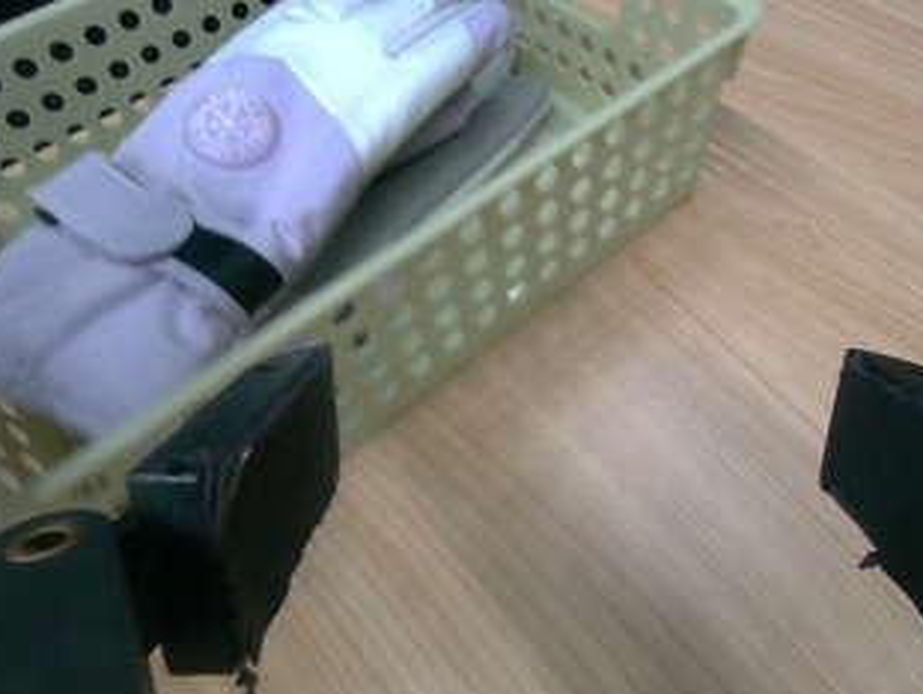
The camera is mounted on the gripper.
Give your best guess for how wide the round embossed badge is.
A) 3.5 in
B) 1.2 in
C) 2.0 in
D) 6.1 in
B
